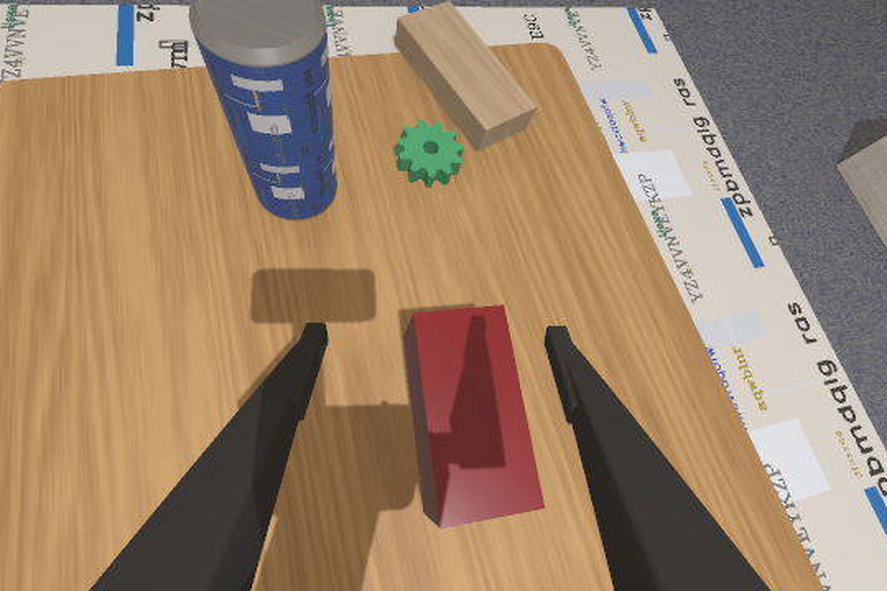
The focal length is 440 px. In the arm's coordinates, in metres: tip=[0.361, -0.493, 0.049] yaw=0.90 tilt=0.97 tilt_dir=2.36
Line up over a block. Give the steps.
Block: at (469, 417)
Going straight down, the gripper lands at: (401, 383)
Error right in the picture ≈ 0.030 m
Error up in the picture ≈ -0.021 m
Picture right, in the arm's axes = (cos(yaw), sin(yaw)) = (cos(0.90), sin(0.90)) = (0.622, 0.783)
Picture up, in the arm's axes = (-sin(yaw), cos(yaw)) = (-0.783, 0.622)
Move = error right × picture right + error up × picture up = 0.030 × (0.622, 0.783) + (-0.021) × (-0.783, 0.622) = (0.035, 0.010) m
New position = tip + move = (0.361, -0.493) + (0.035, 0.010) = (0.396, -0.483) m
Distance to move = √(0.035² + 0.010²) = 0.036 m
Lined up to begin with (within 0.02 m)? 0.036 ≥ 0.02, so no
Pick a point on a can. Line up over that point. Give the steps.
Can: at (272, 84)
Going straight down, the gripper lands at: (401, 383)
Error right in the picture ≈ -0.069 m
Error up in the picture ≈ 0.101 m
Picture right, in the arm's axes = (cos(yaw), sin(yaw)) = (cos(0.90), sin(0.90)) = (0.622, 0.783)
Picture up, in the arm's axes = (-sin(yaw), cos(yaw)) = (-0.783, 0.622)
Move = error right × picture right + error up × picture up = -0.069 × (0.622, 0.783) + 0.101 × (-0.783, 0.622) = (-0.122, 0.009) m
New position = tip + move = (0.361, -0.493) + (-0.122, 0.009) = (0.239, -0.484) m
Distance to move = √((-0.122)² + 0.009²) = 0.122 m
Lined up to begin with (within 0.02 m)? 0.122 ≥ 0.02, so no
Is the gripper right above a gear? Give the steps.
Gear: at (423, 162)
Going straight down, the gripper lands at: (401, 383)
Error right in the picture ≈ 0.009 m
Error up in the picture ≈ 0.150 m
Picture right, in the arm's axes = (cos(yaw), sin(yaw)) = (cos(0.90), sin(0.90)) = (0.622, 0.783)
Picture up, in the arm's axes = (-sin(yaw), cos(yaw)) = (-0.783, 0.622)
Move = error right × picture right + error up × picture up = 0.009 × (0.622, 0.783) + 0.150 × (-0.783, 0.622) = (-0.112, 0.100) m
New position = tip + move = (0.361, -0.493) + (-0.112, 0.100) = (0.249, -0.393) m
Distance to move = √((-0.112)² + 0.100²) = 0.150 m
Lined up (within 0.02 m)? 0.150 ≥ 0.02, so no
